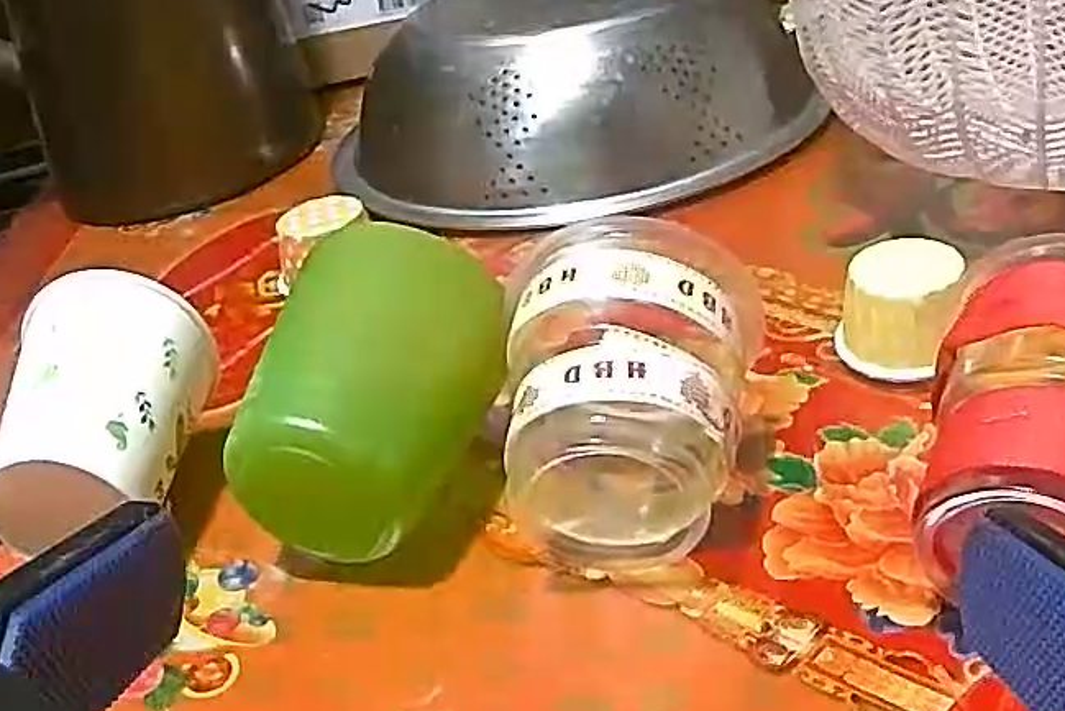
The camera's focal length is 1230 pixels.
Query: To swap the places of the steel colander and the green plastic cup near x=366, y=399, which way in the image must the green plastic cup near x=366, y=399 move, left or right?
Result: right
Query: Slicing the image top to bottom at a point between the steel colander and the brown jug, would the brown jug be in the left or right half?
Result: left
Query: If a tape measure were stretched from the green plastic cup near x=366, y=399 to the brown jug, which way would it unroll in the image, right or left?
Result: left
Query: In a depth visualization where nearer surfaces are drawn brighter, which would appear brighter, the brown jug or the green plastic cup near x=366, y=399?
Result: the green plastic cup
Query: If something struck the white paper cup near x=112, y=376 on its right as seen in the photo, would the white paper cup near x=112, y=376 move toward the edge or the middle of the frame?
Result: the edge
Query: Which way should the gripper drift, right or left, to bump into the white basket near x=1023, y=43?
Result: right
